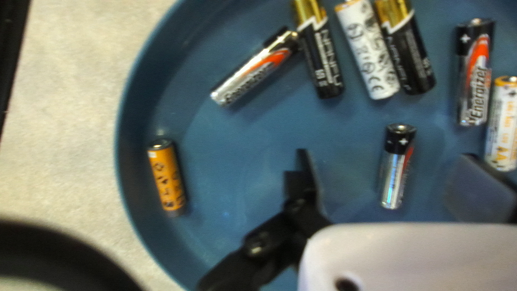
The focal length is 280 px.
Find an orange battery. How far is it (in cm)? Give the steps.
Pixel: (166, 176)
Opposite edges: (155, 181), (180, 175)
Size in the image = √((180 − 155)² + (181 − 175)²) = 26 px
True size ≈ 1.5 cm
Depth = focal length × true size / size in the image = 280 × 1.5 / 26 = 16.2 cm
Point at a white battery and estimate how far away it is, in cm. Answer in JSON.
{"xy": [369, 51], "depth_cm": 12.9}
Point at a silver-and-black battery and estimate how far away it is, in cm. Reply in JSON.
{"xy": [396, 166], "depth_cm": 15.7}
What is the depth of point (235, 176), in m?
0.18
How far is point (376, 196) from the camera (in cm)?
17.9
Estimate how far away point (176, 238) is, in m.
0.20
